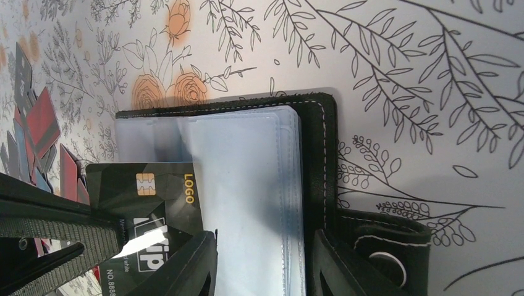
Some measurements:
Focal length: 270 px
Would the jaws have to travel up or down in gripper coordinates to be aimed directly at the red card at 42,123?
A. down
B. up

A

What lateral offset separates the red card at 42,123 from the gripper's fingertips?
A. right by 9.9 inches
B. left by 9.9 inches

B

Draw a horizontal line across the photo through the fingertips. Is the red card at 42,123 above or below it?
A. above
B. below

A

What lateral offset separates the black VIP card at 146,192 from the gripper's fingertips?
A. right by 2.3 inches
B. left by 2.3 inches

B

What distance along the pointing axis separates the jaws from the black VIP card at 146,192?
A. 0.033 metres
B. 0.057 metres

A

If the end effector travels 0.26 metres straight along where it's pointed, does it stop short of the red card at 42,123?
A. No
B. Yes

A

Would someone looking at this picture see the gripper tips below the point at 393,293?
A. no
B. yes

A

